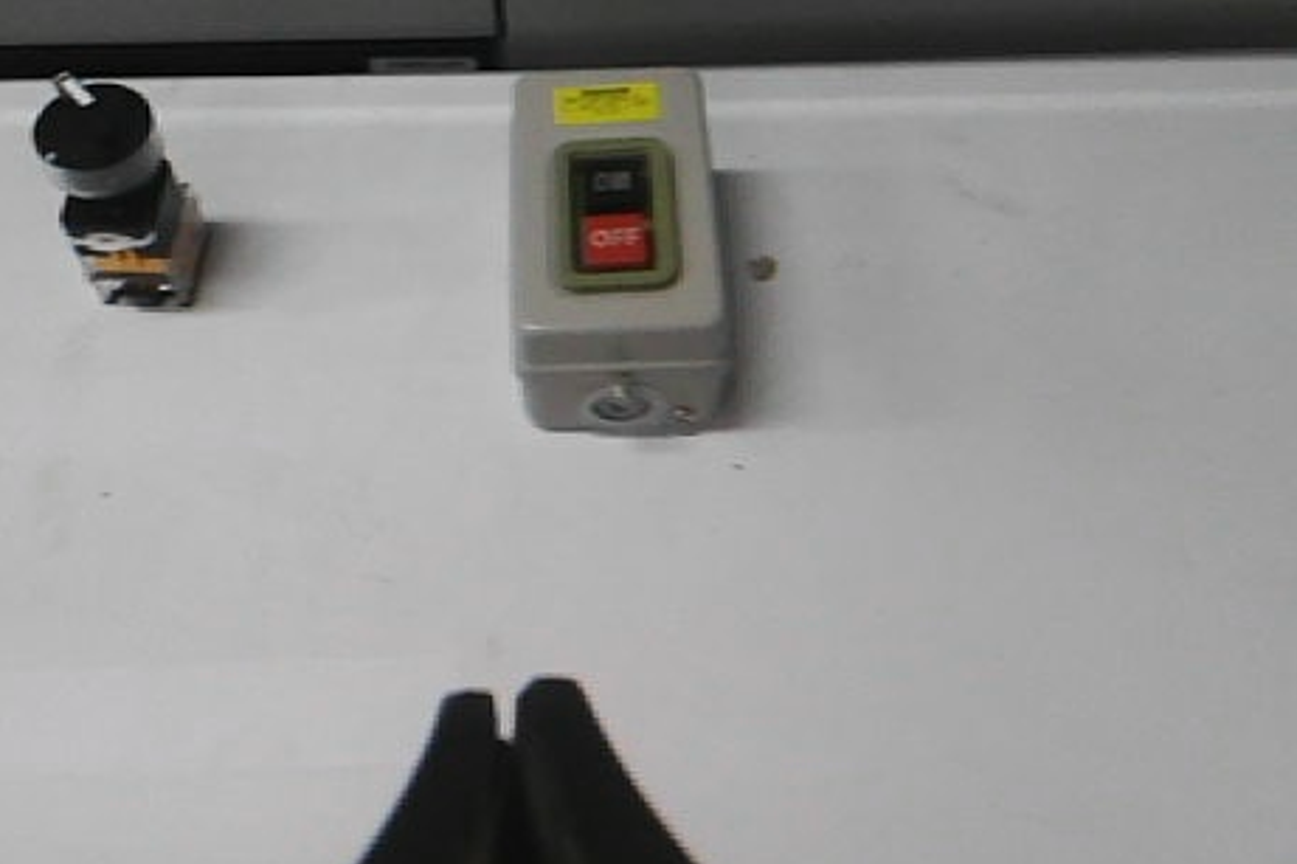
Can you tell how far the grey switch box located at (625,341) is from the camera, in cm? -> The camera is 36.6 cm from the grey switch box located at (625,341).
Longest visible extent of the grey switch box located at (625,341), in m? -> I'd say 0.107 m.
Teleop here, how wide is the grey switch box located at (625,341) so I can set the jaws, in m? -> 0.056 m
